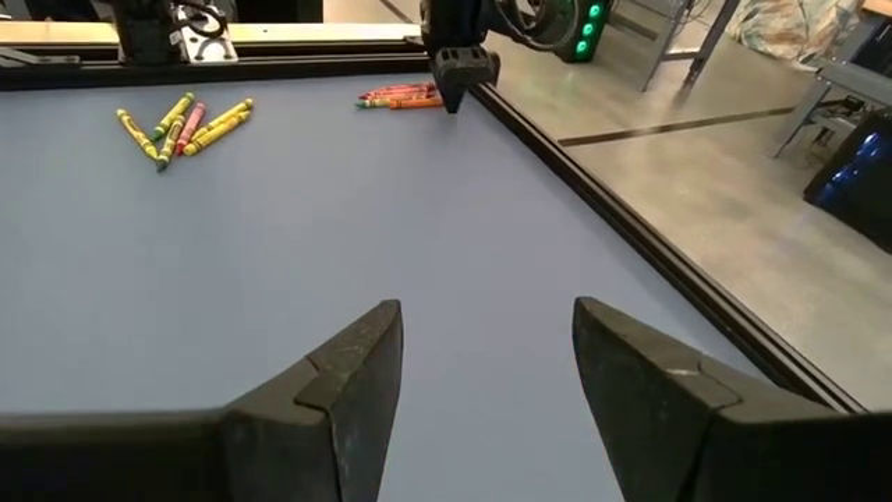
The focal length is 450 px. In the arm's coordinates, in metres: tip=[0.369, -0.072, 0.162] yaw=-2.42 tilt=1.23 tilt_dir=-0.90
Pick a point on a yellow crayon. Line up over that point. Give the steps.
Yellow crayon: at (137, 134)
Spot straight below the gripper: below the picture
Offset right in the picture ≈ -0.279 m
Offset up in the picture ≈ 0.313 m
Picture right, in the arm's axes = (cos(yaw), sin(yaw)) = (cos(-2.42), sin(-2.42)) = (-0.751, -0.661)
Picture up, in the arm's axes = (-sin(yaw), cos(yaw)) = (0.661, -0.751)
Move = offset right × picture right + offset up × picture up = -0.279 × (-0.751, -0.661) + 0.313 × (0.661, -0.751) = (0.416, -0.051) m
New position = tip + move = (0.369, -0.072) + (0.416, -0.051) = (0.785, -0.123) m
Length of the move = √(0.416² + (-0.051)²) = 0.419 m
Lined up before moving (within 0.02 m)? 0.419 ≥ 0.02, so no
